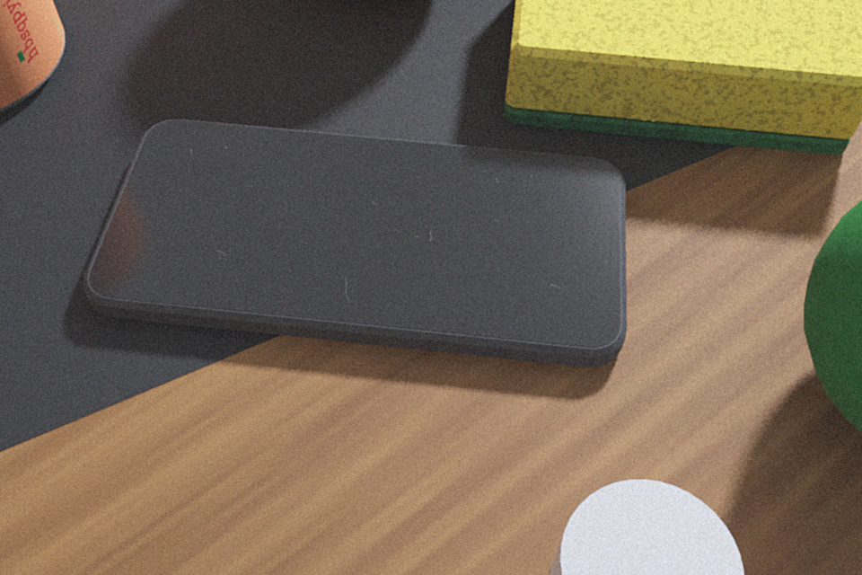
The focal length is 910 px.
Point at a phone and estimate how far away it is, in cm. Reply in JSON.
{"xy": [368, 243], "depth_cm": 24.9}
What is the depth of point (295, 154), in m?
0.268
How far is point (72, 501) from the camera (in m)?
0.214
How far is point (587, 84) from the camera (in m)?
0.270
